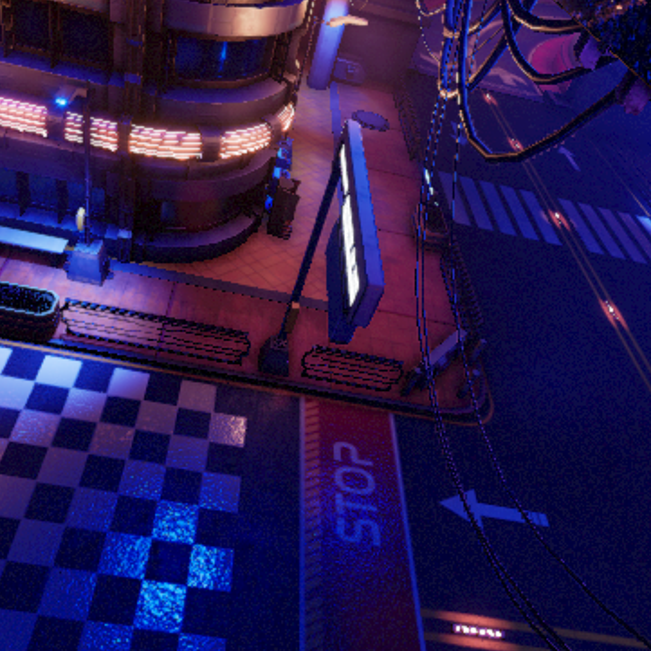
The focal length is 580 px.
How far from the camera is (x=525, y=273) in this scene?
962 inches

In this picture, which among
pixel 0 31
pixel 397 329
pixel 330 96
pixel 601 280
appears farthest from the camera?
pixel 330 96

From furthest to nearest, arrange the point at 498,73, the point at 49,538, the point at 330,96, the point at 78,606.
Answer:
the point at 498,73, the point at 330,96, the point at 49,538, the point at 78,606

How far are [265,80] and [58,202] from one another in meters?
7.14

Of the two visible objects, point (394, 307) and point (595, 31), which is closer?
point (595, 31)

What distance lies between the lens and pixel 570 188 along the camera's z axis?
32.0 meters

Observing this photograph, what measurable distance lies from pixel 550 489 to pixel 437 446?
3.22 meters

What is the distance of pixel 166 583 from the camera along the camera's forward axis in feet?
37.3

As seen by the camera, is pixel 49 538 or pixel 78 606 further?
pixel 49 538

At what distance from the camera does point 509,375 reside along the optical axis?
19.4 metres

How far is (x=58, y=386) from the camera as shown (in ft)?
45.8

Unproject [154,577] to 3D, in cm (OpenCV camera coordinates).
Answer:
(-357, 521, 1137)

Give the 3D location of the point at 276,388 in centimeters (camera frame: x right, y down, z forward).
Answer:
(-146, 180, 1608)

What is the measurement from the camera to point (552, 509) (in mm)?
15888

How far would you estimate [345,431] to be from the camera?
1569cm

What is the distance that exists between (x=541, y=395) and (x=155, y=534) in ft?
42.0

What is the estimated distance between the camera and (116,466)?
12.9m

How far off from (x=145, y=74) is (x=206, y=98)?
1.66m

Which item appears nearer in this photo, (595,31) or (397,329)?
(595,31)

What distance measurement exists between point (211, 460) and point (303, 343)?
5.03 metres

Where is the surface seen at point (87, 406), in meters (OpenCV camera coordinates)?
(-6.02, 2.05, 13.79)

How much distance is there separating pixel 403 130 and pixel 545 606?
79.2 ft

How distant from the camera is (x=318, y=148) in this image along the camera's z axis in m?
27.2
